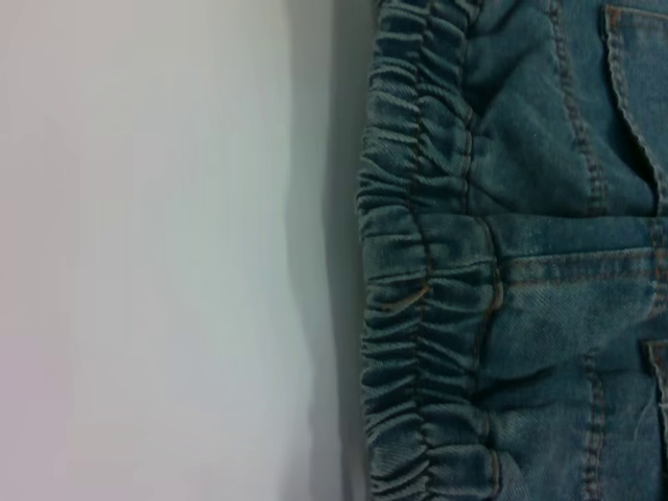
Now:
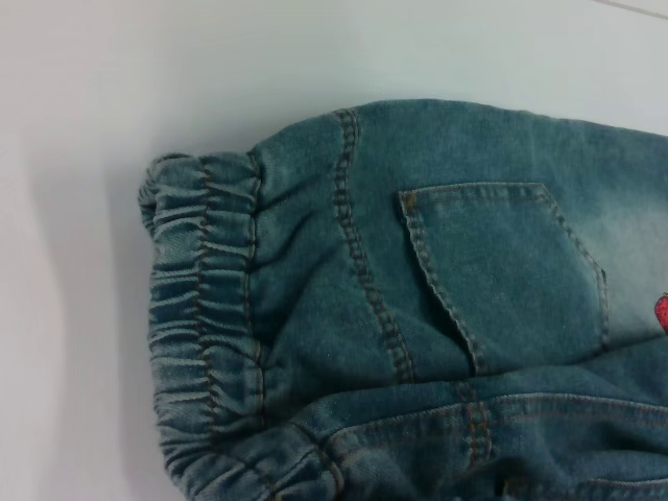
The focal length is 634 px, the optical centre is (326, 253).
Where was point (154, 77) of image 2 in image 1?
out of view
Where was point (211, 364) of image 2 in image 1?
[427, 114]
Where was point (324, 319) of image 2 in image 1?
[528, 106]
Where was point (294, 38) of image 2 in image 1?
out of view
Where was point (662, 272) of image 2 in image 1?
out of view
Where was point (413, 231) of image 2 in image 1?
[613, 50]
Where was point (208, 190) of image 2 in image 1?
out of view
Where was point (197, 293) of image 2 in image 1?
[422, 40]
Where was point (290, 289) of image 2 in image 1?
[500, 67]
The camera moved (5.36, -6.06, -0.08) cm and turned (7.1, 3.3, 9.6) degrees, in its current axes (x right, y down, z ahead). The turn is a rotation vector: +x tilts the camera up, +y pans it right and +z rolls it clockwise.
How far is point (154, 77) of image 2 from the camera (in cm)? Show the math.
Match in image 1: out of view, so can't triangulate
Depth ≈ 26.6 cm
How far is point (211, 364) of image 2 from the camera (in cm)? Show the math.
Match in image 1: (427, 114)
Lens distortion: small
Without the rotation = (427, 114) rotated by (-7.1, -3.3, -9.6) degrees = (371, 183)
Parallax in y = 183 - 364 = -181 px
Pixels from centre = 183 - 253 = -70 px
Depth = (focal length · move down - pixels from centre · move ahead) / parallax = (634 · (-6.06) - (-70) · (-0.08)) / (-181) = (-3842.04 - 5.6) / (-181) = -3847.64 / (-181) = 21.3 cm
